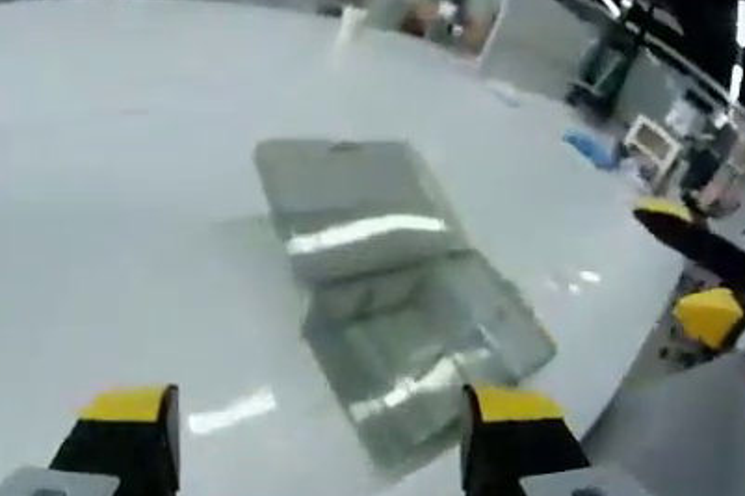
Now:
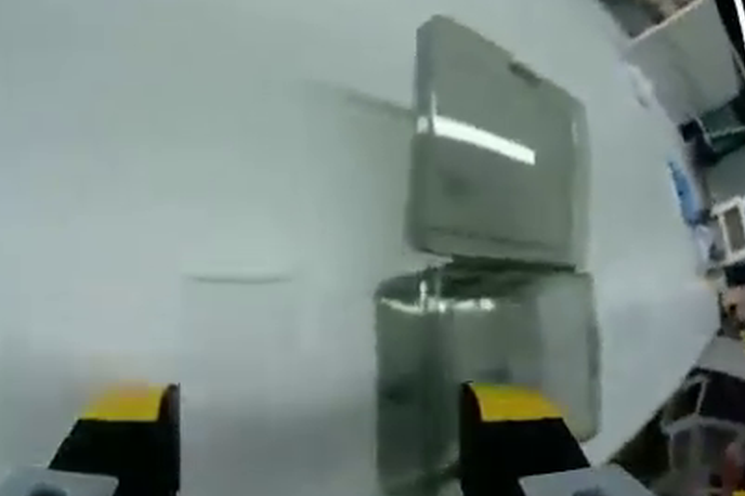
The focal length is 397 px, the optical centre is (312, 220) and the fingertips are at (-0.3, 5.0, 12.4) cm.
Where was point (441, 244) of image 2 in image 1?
[324, 275]
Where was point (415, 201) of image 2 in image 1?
[291, 258]
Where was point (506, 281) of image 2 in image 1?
[403, 278]
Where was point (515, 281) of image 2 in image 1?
[411, 275]
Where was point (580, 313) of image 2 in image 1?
[486, 277]
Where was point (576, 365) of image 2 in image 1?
[507, 314]
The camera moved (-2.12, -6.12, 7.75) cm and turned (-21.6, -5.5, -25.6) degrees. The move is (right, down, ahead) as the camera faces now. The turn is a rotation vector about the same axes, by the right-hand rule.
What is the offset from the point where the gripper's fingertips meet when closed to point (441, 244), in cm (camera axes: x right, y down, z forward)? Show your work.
Match in image 1: (324, 275)
Lens distortion: small
Without the rotation = (324, 275) rotated by (21.6, 5.5, 25.6) degrees = (370, 137)
Shift in y = 137 - 244 = -107 px
Pixels from centre = 137 - 220 = -83 px
Depth = (focal length · move down - pixels from centre · move ahead) / shift = (397 · (-6.12) - (-83) · 7.75) / (-107) = (-2429.64 - (-643.25)) / (-107) = -1786.39 / (-107) = 16.7 cm
Right of the camera ≈ 5.7 cm
Down from the camera ≈ 1.0 cm
From the fingertips = (right, down, depth) - fingertips = (5.7, 1.0, 16.7) - (-0.3, 5.0, 12.4) = (6.0, -4.0, 4.3) cm
Would closing now pinch that exact spot? no
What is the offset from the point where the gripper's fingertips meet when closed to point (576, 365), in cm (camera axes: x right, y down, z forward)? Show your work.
Match in image 1: (507, 314)
Lens distortion: too large to triangulate
Estimated depth ≈ 21.5 cm
Right of the camera ≈ 18.2 cm
Down from the camera ≈ 9.9 cm
From the fingertips = (right, down, depth) - fingertips = (18.2, 9.9, 21.5) - (-0.3, 5.0, 12.4) = (18.5, 4.9, 9.1) cm
Would closing now pinch that exact spot? no
